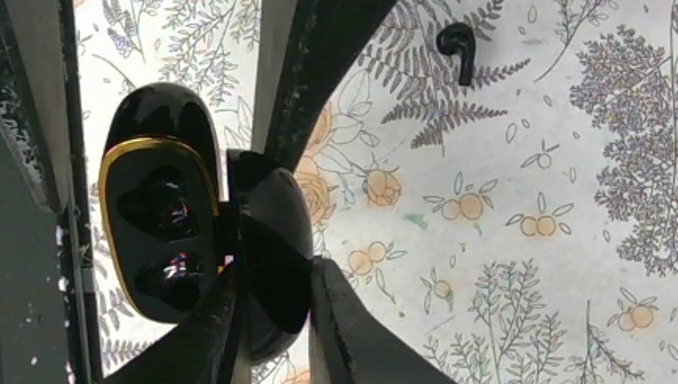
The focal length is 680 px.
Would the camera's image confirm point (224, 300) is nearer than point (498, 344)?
Yes

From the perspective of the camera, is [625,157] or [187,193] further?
[625,157]

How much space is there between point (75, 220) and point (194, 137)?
249mm

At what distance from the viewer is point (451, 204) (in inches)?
13.42

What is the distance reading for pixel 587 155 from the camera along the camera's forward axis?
1.111ft

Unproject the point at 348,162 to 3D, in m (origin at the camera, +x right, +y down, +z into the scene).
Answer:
(0.004, -0.015, 0.345)

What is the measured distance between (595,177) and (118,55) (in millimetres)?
251

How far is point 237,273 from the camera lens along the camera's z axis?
0.130 m

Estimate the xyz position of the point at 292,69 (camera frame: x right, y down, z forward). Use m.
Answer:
(-0.009, -0.022, 0.121)

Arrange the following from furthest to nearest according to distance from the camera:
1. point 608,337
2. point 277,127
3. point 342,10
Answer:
point 608,337 → point 277,127 → point 342,10

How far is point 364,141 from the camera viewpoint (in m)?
0.345

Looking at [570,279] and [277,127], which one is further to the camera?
[570,279]

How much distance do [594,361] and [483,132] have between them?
121 mm

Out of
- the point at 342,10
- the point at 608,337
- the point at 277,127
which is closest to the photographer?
the point at 342,10

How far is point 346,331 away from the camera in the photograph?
0.100 metres

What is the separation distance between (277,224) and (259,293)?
0.016m

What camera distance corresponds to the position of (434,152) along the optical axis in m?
0.343

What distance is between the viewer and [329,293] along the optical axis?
0.387 ft

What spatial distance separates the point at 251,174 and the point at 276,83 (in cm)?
1.8

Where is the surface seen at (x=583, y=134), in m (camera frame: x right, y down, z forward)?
(0.118, -0.028, 0.339)

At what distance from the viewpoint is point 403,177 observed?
0.343m

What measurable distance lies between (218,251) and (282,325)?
20 mm

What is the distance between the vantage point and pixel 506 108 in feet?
1.122
